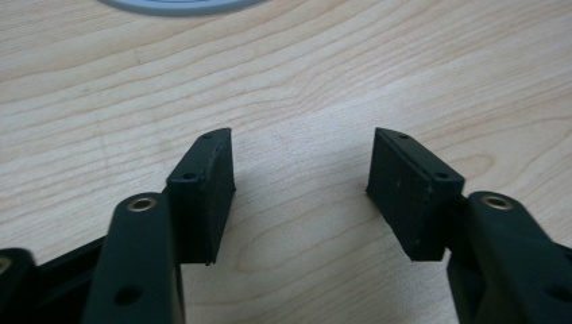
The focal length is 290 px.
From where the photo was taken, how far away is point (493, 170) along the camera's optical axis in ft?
0.367

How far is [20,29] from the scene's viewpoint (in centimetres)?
14.2

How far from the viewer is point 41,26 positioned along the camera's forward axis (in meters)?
0.143

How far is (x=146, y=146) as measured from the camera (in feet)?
0.377

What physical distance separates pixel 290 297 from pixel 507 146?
103mm

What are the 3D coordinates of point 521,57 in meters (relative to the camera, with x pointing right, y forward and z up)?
(0.112, 0.138, 0.050)

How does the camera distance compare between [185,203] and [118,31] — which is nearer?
[185,203]

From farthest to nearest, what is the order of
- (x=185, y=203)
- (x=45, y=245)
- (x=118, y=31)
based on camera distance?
1. (x=118, y=31)
2. (x=45, y=245)
3. (x=185, y=203)

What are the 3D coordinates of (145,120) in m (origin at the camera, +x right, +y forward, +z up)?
(-0.058, 0.120, 0.017)

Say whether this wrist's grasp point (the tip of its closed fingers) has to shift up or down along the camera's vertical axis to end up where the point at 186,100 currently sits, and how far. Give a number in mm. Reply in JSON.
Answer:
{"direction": "up", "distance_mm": 22}

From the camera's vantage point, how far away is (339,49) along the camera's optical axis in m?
0.138

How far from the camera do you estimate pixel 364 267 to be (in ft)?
0.316

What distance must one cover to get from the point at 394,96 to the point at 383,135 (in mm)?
45

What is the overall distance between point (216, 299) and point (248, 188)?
0.038 m

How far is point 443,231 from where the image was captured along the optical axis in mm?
73

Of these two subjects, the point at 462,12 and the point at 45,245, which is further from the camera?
the point at 462,12

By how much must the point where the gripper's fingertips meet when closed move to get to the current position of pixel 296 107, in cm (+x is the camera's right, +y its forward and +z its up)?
(-0.1, 1.6, 1.8)

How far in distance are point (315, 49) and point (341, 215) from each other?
0.080 meters

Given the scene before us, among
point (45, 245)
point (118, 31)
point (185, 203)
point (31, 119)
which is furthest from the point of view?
point (118, 31)

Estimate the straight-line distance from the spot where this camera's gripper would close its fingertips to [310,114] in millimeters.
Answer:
22

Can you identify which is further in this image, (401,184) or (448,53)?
(448,53)

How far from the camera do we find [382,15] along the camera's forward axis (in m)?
0.149

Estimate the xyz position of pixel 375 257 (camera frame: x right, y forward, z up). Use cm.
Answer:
(3.0, 9.8, -3.2)

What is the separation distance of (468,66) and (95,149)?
0.166 metres

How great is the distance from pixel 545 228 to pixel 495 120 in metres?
0.045

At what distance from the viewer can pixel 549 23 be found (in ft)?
0.487

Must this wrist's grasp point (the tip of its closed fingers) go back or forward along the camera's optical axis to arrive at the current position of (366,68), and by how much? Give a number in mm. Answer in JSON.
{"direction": "forward", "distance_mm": 25}
